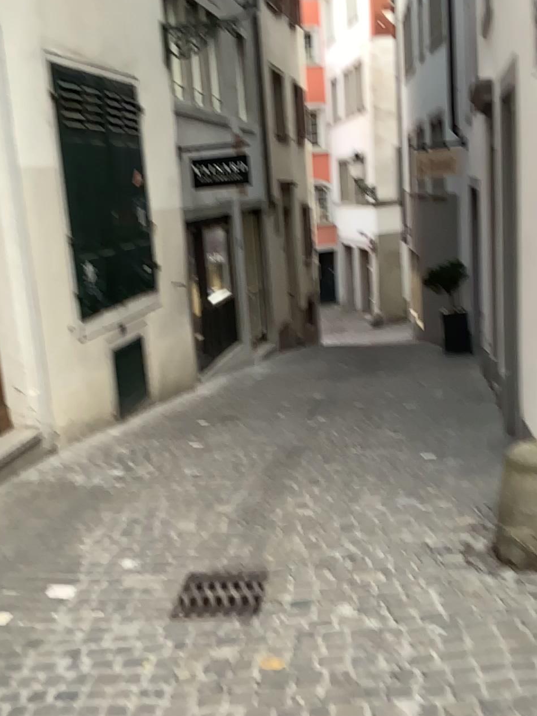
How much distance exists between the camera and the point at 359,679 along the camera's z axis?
9.64ft

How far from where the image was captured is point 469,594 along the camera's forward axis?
352cm

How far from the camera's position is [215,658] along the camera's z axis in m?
3.21

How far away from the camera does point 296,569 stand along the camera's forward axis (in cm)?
403

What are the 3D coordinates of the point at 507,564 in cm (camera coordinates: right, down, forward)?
(100, 87, 375)

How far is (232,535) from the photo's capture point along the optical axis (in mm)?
4557

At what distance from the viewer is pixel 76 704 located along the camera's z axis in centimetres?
294

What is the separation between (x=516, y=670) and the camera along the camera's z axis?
287 cm

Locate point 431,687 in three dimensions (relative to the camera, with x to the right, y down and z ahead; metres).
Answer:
(0.52, 1.05, 2.83)

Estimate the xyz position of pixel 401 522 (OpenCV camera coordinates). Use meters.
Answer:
(0.67, 0.82, 4.48)

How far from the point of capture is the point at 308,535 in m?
4.45

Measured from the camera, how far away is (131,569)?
4182mm
